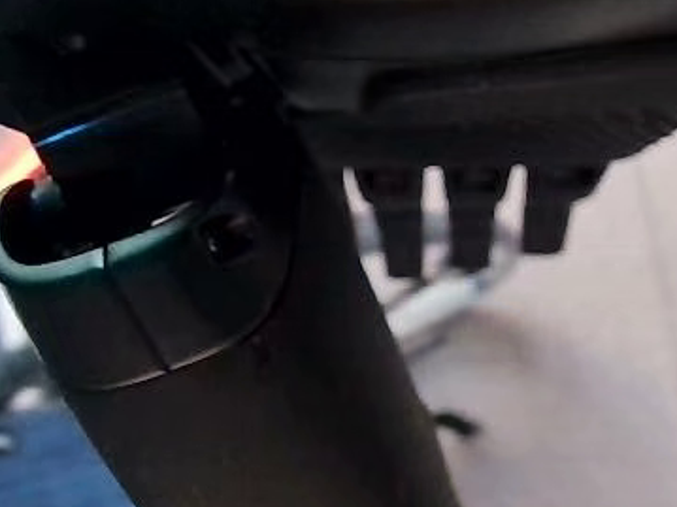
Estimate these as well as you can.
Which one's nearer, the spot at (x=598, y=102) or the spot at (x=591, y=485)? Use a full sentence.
In the depth comparison of the spot at (x=598, y=102) and the spot at (x=591, y=485), the closer one is the spot at (x=598, y=102).

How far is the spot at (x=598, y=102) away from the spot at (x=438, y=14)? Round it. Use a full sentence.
As the crow flies, the spot at (x=598, y=102) to the spot at (x=438, y=14) is 2 cm.

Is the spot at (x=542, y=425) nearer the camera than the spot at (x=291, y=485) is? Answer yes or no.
no

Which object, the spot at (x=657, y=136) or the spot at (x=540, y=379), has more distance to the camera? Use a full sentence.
In this photo, of the spot at (x=657, y=136) and the spot at (x=540, y=379), the more distant one is the spot at (x=540, y=379).

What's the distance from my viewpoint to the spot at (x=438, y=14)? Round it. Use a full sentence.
Looking through the camera, the spot at (x=438, y=14) is about 5 cm away.

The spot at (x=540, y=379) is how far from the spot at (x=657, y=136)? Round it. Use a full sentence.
The direct distance between the spot at (x=657, y=136) and the spot at (x=540, y=379) works out to 59 cm.

